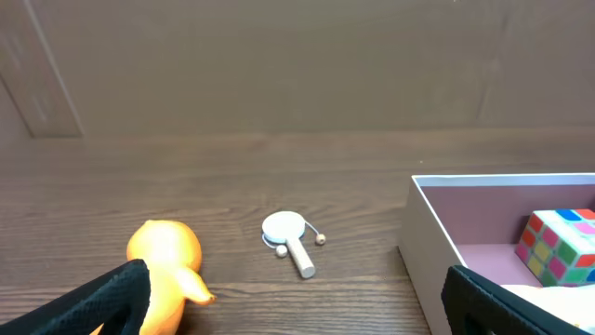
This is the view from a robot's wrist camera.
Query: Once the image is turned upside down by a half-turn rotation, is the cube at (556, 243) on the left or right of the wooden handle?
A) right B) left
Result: B
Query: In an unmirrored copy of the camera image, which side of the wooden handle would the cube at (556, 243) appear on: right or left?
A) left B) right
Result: B
